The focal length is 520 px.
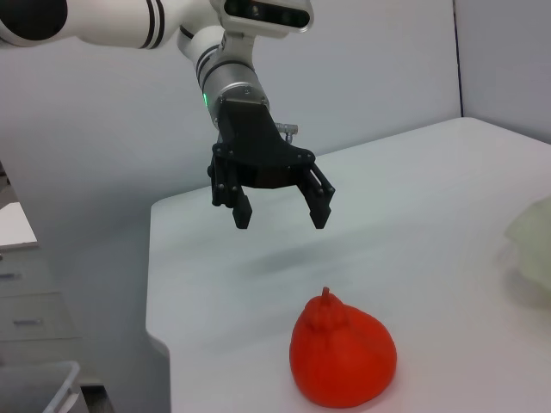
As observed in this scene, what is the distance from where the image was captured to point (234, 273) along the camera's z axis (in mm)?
617

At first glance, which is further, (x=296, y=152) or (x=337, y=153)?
(x=337, y=153)

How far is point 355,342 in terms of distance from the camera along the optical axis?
37.9cm

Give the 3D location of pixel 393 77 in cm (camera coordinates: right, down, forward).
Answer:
(19.9, -23.3, 93.2)

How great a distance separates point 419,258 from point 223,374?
0.24 m

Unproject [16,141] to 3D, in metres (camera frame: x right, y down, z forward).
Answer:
(-0.411, -0.103, 0.817)

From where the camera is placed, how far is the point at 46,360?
5.397 ft

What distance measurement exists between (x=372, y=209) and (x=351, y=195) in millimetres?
60

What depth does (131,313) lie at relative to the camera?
98.2 centimetres

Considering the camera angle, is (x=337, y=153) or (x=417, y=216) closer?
(x=417, y=216)

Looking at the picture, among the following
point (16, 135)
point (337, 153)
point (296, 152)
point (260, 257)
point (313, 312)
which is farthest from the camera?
point (337, 153)

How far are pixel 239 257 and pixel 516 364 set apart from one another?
34.5 cm

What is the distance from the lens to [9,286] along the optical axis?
5.030 ft

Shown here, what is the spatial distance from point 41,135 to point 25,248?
778 mm

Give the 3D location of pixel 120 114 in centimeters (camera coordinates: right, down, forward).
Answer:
(-25.7, -14.9, 83.9)

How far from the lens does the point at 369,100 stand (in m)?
0.94

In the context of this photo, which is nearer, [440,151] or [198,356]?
[198,356]

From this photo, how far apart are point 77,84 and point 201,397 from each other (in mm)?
562

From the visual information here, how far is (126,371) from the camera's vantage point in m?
1.03

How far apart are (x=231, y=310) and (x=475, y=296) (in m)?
0.24

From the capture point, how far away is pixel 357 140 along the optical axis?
0.96m

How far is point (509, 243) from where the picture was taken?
0.55m

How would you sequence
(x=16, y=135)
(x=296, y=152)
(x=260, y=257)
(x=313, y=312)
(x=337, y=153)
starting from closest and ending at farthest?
(x=313, y=312)
(x=296, y=152)
(x=260, y=257)
(x=16, y=135)
(x=337, y=153)
